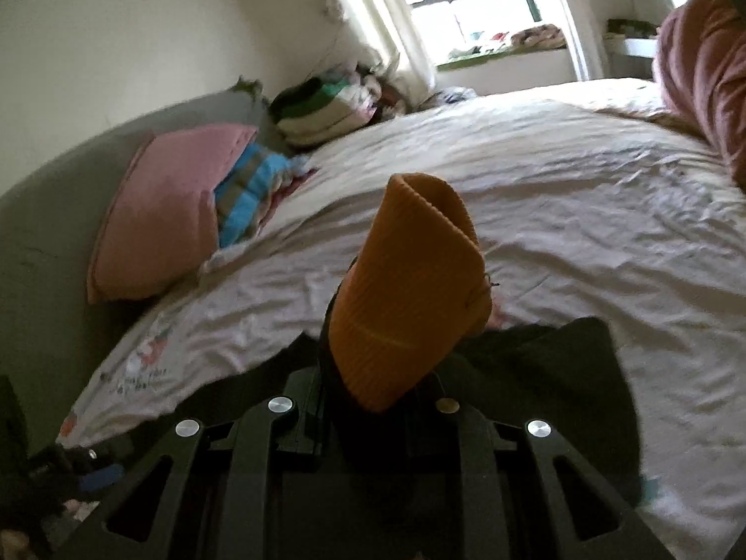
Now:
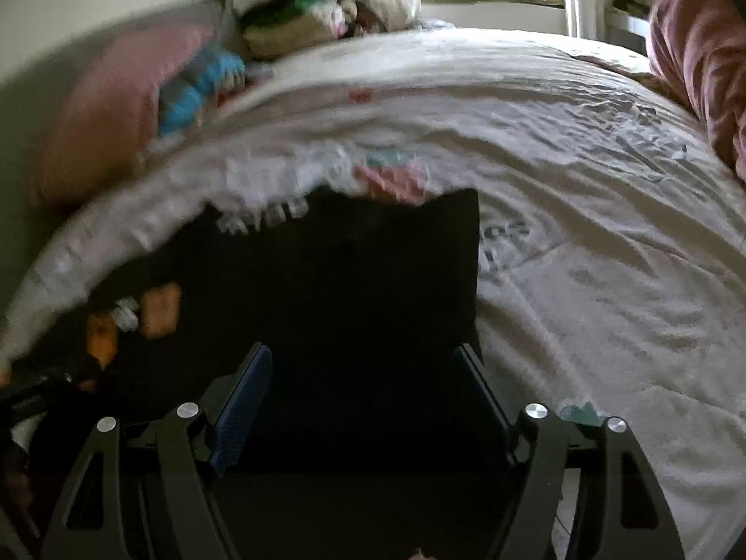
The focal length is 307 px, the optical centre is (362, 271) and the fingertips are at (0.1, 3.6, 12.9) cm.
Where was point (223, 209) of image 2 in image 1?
[319, 338]
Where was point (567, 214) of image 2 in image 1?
[624, 318]
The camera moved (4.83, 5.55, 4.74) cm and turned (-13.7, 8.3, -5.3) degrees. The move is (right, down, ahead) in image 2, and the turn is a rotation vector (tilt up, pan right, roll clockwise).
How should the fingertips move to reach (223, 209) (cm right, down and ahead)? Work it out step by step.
Same point in image 1: (319, 338)
Lens distortion: too large to triangulate
Estimated depth ≈ 31.1 cm
Right of the camera ≈ -15.4 cm
Down from the camera ≈ -6.8 cm
Offset = (right, down, depth) − fingertips = (-15.4, -6.8, 31.1) − (0.1, 3.6, 12.9) = (-15.5, -10.4, 18.2) cm
Is that point where the fingertips would close? no
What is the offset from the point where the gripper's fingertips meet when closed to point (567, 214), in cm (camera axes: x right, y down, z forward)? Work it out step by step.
Same point in image 1: (624, 318)
Lens distortion: too large to triangulate
Estimated depth ≈ 20.0 cm
Right of the camera ≈ 16.2 cm
Down from the camera ≈ -4.5 cm
Offset = (right, down, depth) − fingertips = (16.2, -4.5, 20.0) − (0.1, 3.6, 12.9) = (16.1, -8.1, 7.1) cm
Is that point where the fingertips would close? no
